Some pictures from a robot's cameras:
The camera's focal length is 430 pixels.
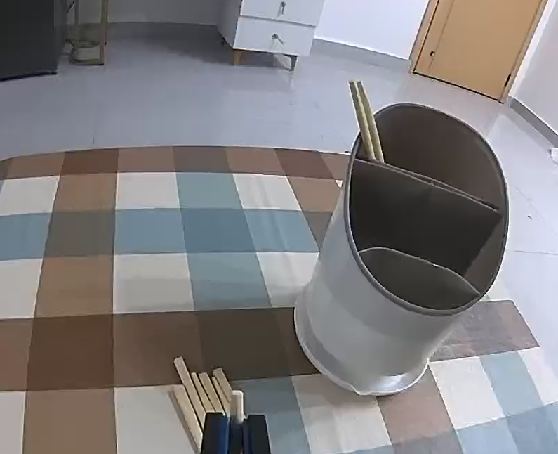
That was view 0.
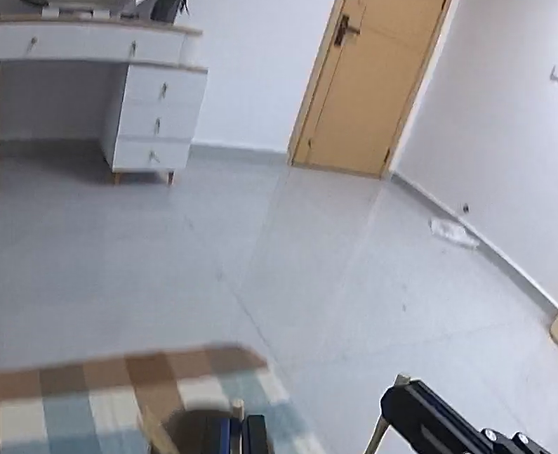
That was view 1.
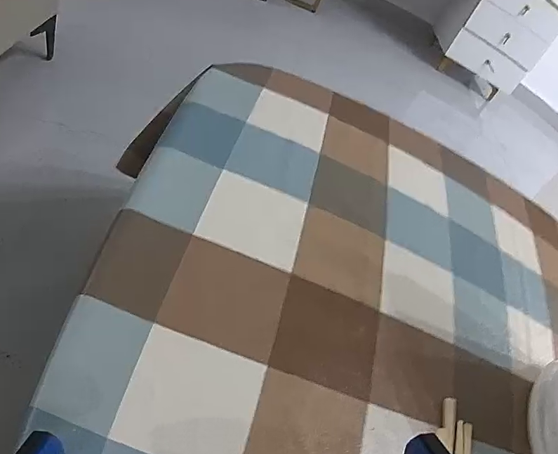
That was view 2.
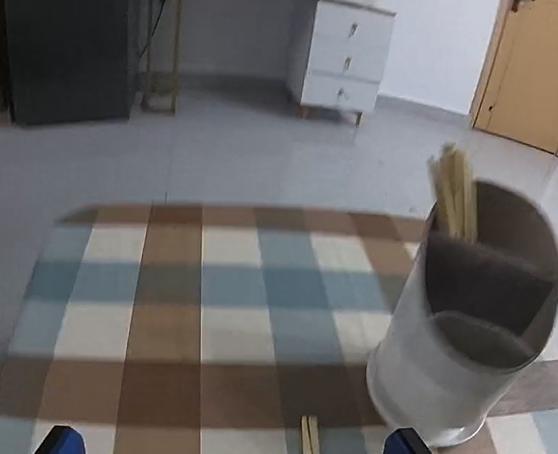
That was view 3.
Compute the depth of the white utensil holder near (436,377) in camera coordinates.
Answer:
0.26 metres
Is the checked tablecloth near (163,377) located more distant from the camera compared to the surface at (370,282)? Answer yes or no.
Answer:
No
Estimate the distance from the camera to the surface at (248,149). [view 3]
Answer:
1.55 metres
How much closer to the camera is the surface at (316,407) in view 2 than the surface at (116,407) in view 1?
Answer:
0.28 metres
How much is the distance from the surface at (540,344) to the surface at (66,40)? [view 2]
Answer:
1.15 metres
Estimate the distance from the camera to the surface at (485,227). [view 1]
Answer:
2.63 metres
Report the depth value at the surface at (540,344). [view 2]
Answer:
0.32 metres
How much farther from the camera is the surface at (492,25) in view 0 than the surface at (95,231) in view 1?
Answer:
0.92 metres
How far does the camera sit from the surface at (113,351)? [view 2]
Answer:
0.19 metres
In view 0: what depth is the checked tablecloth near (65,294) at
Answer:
0.31 metres
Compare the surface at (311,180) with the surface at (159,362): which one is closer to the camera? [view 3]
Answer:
The surface at (159,362)
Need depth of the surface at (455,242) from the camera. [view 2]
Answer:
0.35 metres
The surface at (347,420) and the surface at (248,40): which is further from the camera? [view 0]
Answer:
The surface at (248,40)
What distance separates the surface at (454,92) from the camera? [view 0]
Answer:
2.48 metres
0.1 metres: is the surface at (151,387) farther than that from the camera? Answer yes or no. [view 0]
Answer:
Yes
